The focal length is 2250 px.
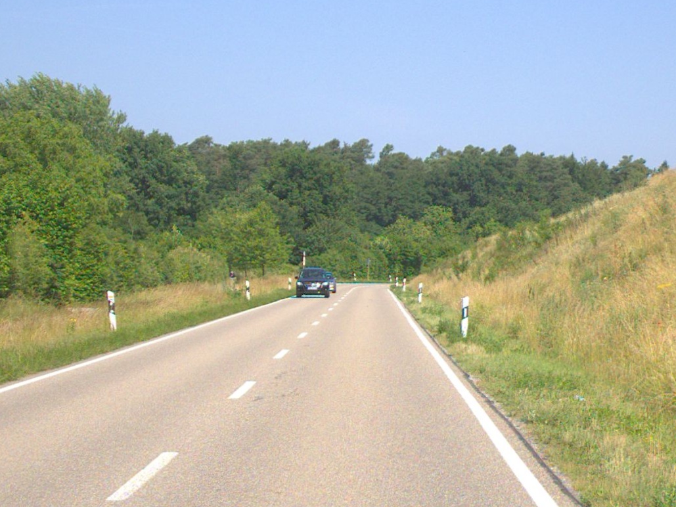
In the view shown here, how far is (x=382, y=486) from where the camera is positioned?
617 inches

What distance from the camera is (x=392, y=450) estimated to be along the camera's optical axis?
743 inches

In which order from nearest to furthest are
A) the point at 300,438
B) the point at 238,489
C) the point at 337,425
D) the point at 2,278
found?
the point at 238,489
the point at 300,438
the point at 337,425
the point at 2,278

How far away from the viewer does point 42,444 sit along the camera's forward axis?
19.2 m

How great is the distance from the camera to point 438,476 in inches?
653

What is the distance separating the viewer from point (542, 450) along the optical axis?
18.8m

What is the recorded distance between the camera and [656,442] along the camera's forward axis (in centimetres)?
1935

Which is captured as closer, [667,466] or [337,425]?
[667,466]

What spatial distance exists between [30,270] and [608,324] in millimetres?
42226

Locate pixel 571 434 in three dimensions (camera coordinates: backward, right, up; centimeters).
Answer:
(-2031, 212, -163)

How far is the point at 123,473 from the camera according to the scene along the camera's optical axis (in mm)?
16521

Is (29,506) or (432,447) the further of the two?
(432,447)

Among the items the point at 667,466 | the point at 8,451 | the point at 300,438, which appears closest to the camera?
the point at 667,466

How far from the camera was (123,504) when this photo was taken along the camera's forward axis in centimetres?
1445

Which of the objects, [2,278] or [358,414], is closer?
[358,414]

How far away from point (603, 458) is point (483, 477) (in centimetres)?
159

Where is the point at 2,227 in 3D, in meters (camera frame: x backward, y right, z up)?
(-71.25, -10.56, 0.82)

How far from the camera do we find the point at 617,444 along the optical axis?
18.9 meters

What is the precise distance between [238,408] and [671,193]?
46900mm

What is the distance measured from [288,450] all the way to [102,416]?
4.64 meters

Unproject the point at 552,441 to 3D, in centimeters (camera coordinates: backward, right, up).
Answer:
(-1999, 192, -167)

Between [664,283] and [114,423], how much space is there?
922 inches

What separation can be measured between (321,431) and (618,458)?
14.3ft
